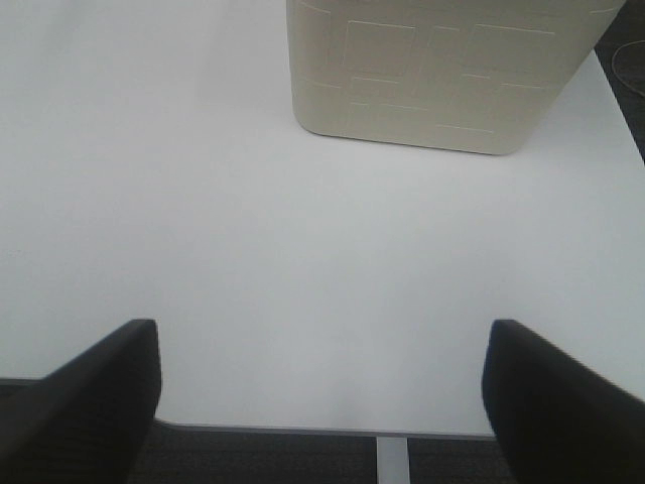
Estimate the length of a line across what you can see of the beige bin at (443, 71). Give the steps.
True span ≈ 21.6 cm
Opposite edges: (290, 77), (571, 77)
Span in pixels = 571 − 290 = 281 px
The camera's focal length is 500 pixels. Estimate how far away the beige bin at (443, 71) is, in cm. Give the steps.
Depth = focal length × true span / span in pixels = 500 × 21.6 / 281 = 38.4 cm
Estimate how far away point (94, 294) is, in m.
0.373
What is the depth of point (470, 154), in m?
0.467
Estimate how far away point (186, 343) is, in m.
0.353
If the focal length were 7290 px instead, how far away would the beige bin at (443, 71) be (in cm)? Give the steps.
Depth = focal length × true span / span in pixels = 7290 × 21.6 / 281 = 560.4 cm
